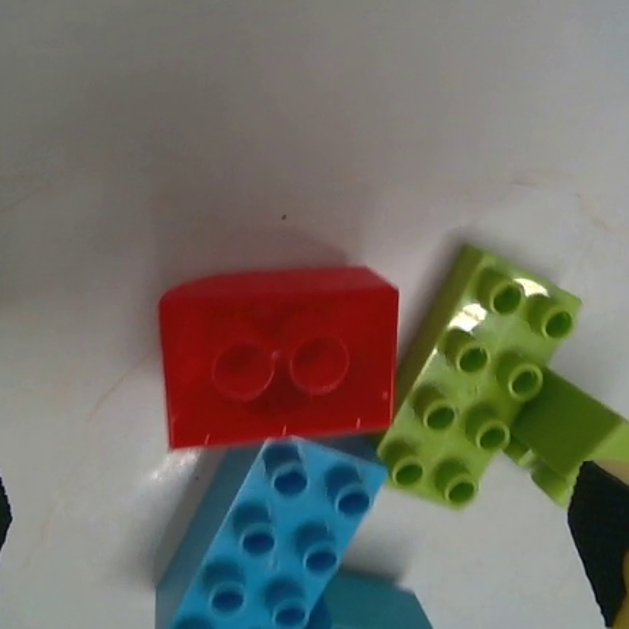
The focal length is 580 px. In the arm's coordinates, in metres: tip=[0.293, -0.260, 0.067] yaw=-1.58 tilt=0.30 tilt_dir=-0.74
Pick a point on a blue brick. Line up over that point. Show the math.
Blue brick: pixel (296, 512)
Spot straight below the gripper: (259, 420)
Offset right in the image ≈ 0.008 m
Offset up in the image ≈ -0.026 m
Image right, in the arm's axes = (cos(yaw), sin(yaw)) = (cos(-1.58), sin(-1.58)) = (-0.009, -1.000)
Image up, in the arm's axes = (-sin(yaw), cos(yaw)) = (1.000, -0.009)
Move = offset right × image right + offset up × image up = 0.008 × (-0.009, -1.000) + (-0.026) × (1.000, -0.009) = (-0.026, -0.008) m
New position = tip + move = (0.293, -0.260) + (-0.026, -0.008) = (0.267, -0.268) m
Distance to move = √((-0.026)² + (-0.008)²) = 0.027 m
Lined up already (within 0.02 m)? 0.027 ≥ 0.02, so no
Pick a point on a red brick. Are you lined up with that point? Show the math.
Red brick: pixel (278, 355)
Spot straight below the gripper: (259, 420)
Offset right in the image ≈ 0.004 m
Offset up in the image ≈ 0.014 m
Image right, in the arm's axes = (cos(yaw), sin(yaw)) = (cos(-1.58), sin(-1.58)) = (-0.009, -1.000)
Image up, in the arm's axes = (-sin(yaw), cos(yaw)) = (1.000, -0.009)
Move = offset right × image right + offset up × image up = 0.004 × (-0.009, -1.000) + 0.014 × (1.000, -0.009) = (0.014, -0.004) m
New position = tip + move = (0.293, -0.260) + (0.014, -0.004) = (0.307, -0.264) m
Distance to move = √(0.014² + (-0.004)²) = 0.015 m
Lined up (within 0.02 m)? 0.015 < 0.02, so yes
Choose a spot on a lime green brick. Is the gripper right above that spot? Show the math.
Lime green brick: pixel (569, 435)
Spot straight below the gripper: (259, 420)
Offset right in the image ≈ 0.071 m
Offset up in the image ≈ -0.011 m
Image right, in the arm's axes = (cos(yaw), sin(yaw)) = (cos(-1.58), sin(-1.58)) = (-0.009, -1.000)
Image up, in the arm's axes = (-sin(yaw), cos(yaw)) = (1.000, -0.009)
Move = offset right × image right + offset up × image up = 0.071 × (-0.009, -1.000) + (-0.011) × (1.000, -0.009) = (-0.012, -0.071) m
New position = tip + move = (0.293, -0.260) + (-0.012, -0.071) = (0.281, -0.331) m
Distance to move = √((-0.012)² + (-0.071)²) = 0.072 m
Lined up (within 0.02 m)? 0.072 ≥ 0.02, so no
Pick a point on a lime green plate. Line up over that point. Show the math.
Lime green plate: pixel (479, 374)
Spot straight below the gripper: (259, 420)
Offset right in the image ≈ 0.056 m
Offset up in the image ≈ 0.000 m
Image right, in the arm's axes = (cos(yaw), sin(yaw)) = (cos(-1.58), sin(-1.58)) = (-0.009, -1.000)
Image up, in the arm's axes = (-sin(yaw), cos(yaw)) = (1.000, -0.009)
Move = offset right × image right + offset up × image up = 0.056 × (-0.009, -1.000) + 0.000 × (1.000, -0.009) = (-0.001, -0.056) m
New position = tip + move = (0.293, -0.260) + (-0.001, -0.056) = (0.292, -0.316) m
Distance to move = √((-0.001)² + (-0.056)²) = 0.056 m
Lined up already (within 0.02 m)? 0.056 ≥ 0.02, so no
